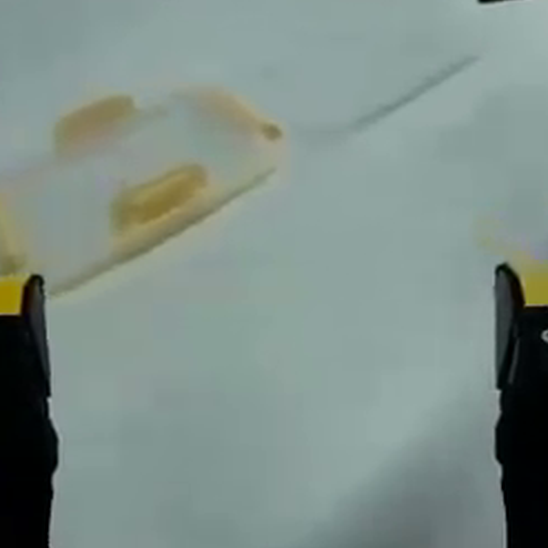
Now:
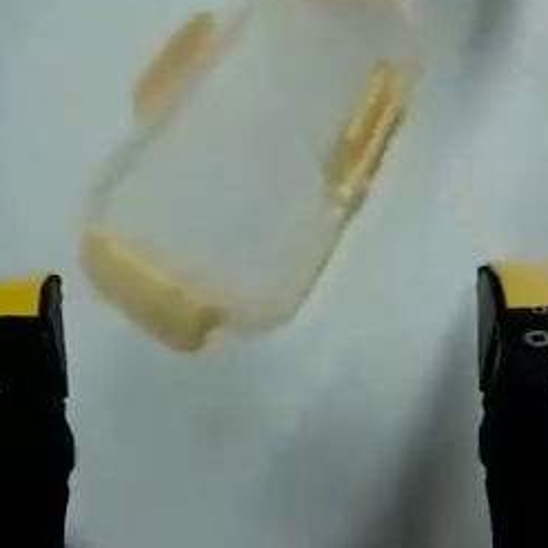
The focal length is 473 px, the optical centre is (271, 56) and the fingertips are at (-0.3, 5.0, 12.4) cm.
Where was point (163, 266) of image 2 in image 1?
[20, 241]
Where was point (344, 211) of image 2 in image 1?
[128, 247]
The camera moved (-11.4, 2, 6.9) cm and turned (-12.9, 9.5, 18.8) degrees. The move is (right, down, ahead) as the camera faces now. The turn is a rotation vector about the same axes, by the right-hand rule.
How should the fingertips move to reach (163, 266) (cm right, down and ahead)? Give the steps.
Match in image 1: (20, 241)
Lens distortion: too large to triangulate
Depth by eye ~ 17.1 cm
Right of the camera ~ -4.3 cm
Down from the camera ~ 8.3 cm
From the fingertips = (right, down, depth) - fingertips = (-4.3, 8.3, 17.1) - (-0.3, 5.0, 12.4) = (-4.0, 3.3, 4.7) cm
Would the fingertips close on that exact spot? no
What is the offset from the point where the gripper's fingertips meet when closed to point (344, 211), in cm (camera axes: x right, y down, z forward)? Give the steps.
Match in image 1: (128, 247)
Lens distortion: large, but it mostly cancels out here
With the camera's turn undone = (128, 247) rotated by (12.9, -9.5, -18.8) degrees = (105, 187)
Shift in x = 105 - 344 = -239 px
Pixels from centre = 105 - 271 = -166 px
Depth = (focal length * move right - pixels from centre * move ahead) / shift = (473 * (-11.4) - (-166) * 6.9) / (-239) = (-5392.2 - (-1145.4)) / (-239) = -4246.8 / (-239) = 17.8 cm
Right of the camera ~ 2.9 cm
Down from the camera ~ 6.1 cm
From the fingertips = (right, down, depth) - fingertips = (2.9, 6.1, 17.8) - (-0.3, 5.0, 12.4) = (3.2, 1.1, 5.4) cm
Would the fingertips close on that exact spot? no
